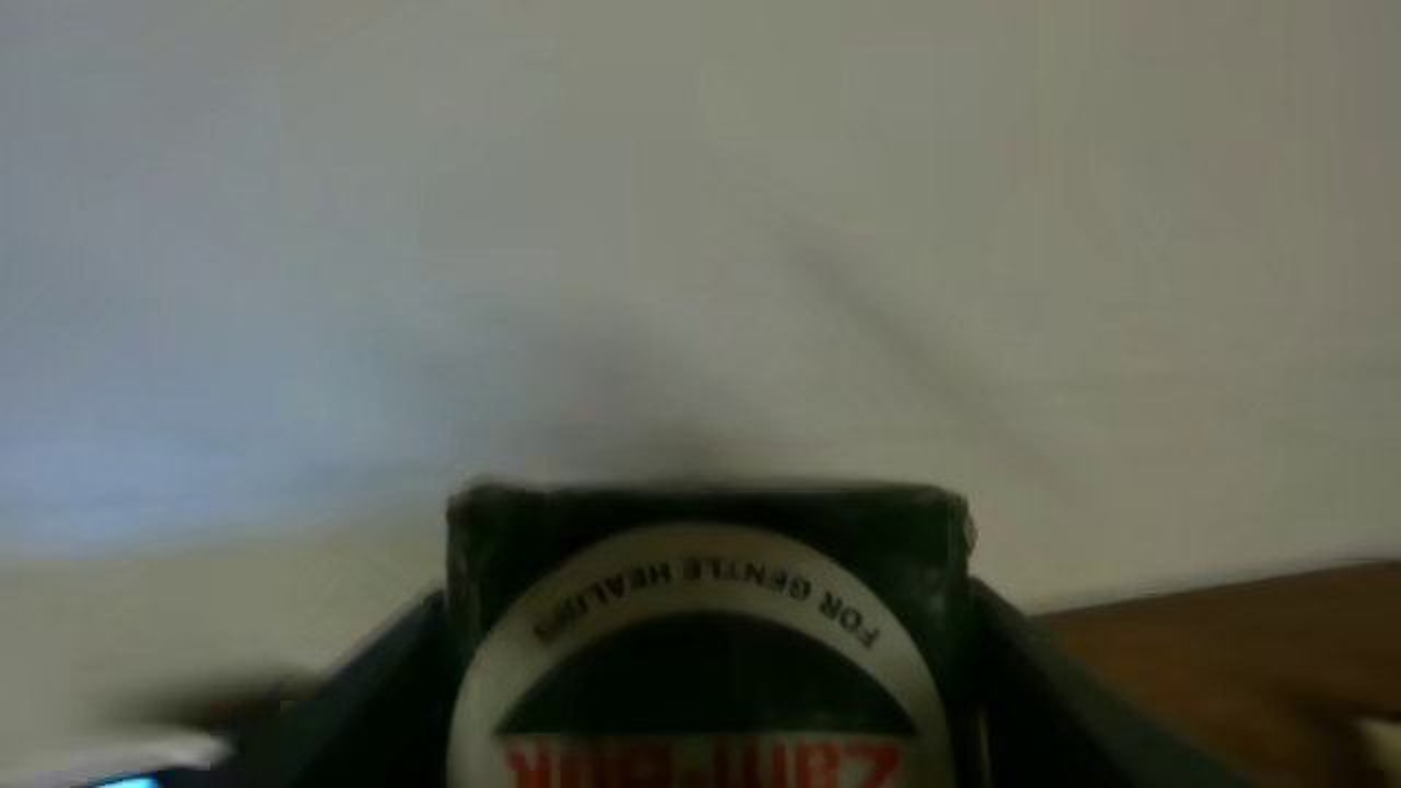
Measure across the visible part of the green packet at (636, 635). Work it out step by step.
Real size ≈ 5.4 cm
Opposite edges: (454, 635), (973, 635)
Size in pixels = 973 − 454 = 519 px
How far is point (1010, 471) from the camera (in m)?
0.255
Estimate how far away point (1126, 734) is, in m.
0.058
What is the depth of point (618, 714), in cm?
6.3
